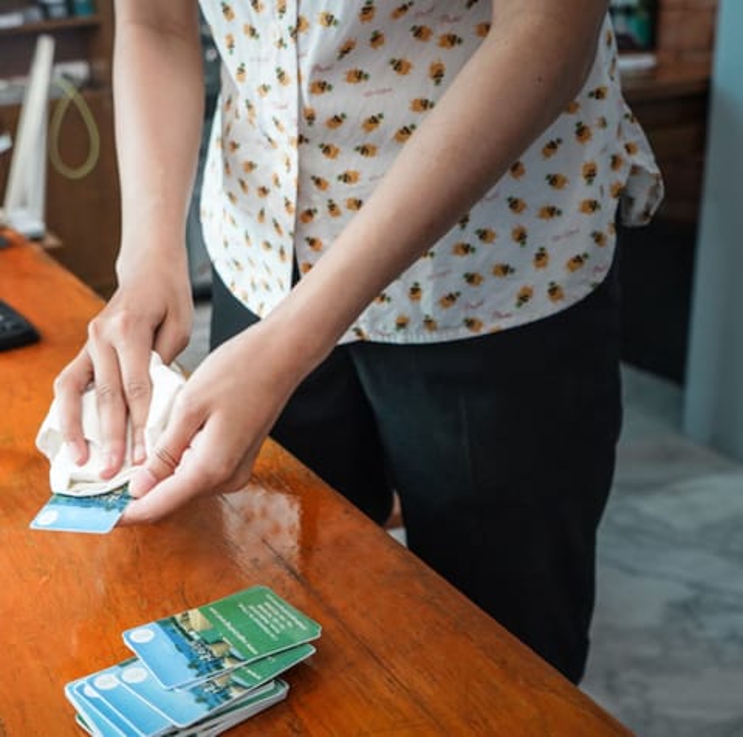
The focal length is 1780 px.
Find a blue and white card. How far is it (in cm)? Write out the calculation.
Position in the image: (209, 688)
Edges: (140, 697), (315, 651)
Size in pixels = √((315 − 140)² + (697 − 651)²) = 181 px
Actual size ≈ 7.8 cm
Depth = focal length × actual size / size in pixels = 1780 × 7.8 / 181 = 76.7 cm
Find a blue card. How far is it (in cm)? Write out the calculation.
Position in the image: (219, 637)
Edges: (136, 655), (315, 621)
Size in pixels = √((315 − 136)² + (655 − 621)²) = 182 px
Actual size ≈ 8.1 cm
Depth = focal length × actual size / size in pixels = 1780 × 8.1 / 182 = 79.2 cm
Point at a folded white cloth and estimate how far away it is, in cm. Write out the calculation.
Position in the image: (92, 432)
Edges: (50, 480), (183, 377)
Size in pixels = √((183 − 50)² + (480 − 377)²) = 168 px
Actual size ≈ 8.6 cm
Depth = focal length × actual size / size in pixels = 1780 × 8.6 / 168 = 91.1 cm
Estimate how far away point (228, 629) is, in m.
0.798
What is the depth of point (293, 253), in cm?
102.0
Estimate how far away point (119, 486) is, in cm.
89.9
